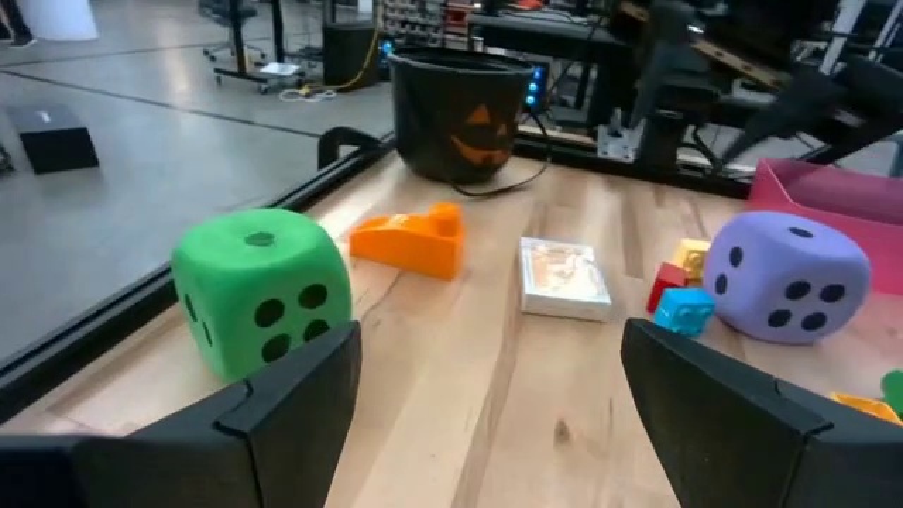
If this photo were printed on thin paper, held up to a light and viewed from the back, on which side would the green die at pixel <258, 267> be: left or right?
right

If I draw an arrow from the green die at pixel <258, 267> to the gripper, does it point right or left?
right

